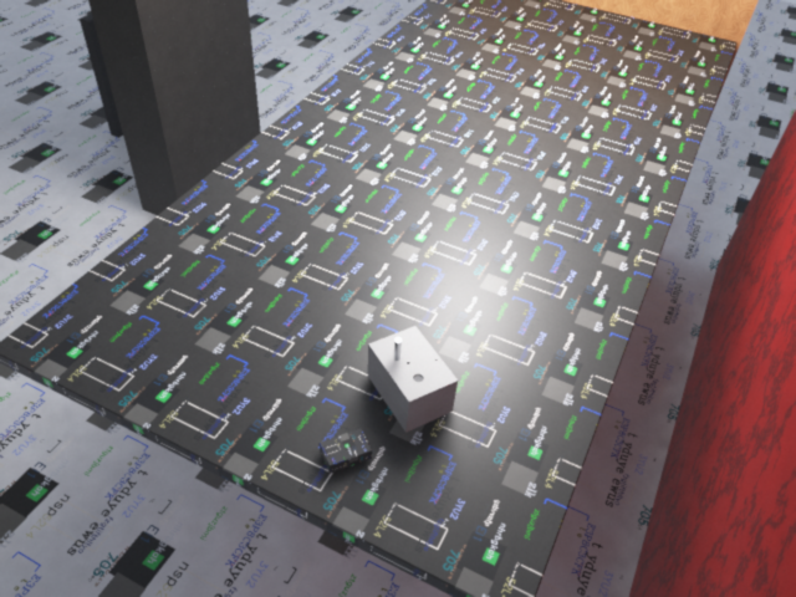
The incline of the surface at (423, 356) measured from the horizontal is 0°.
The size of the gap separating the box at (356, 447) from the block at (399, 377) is 0.062 m.
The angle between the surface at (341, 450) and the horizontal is 0°.
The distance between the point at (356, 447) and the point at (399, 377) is 0.117 m.
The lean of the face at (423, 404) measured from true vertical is 0°.
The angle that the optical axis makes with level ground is 45°.
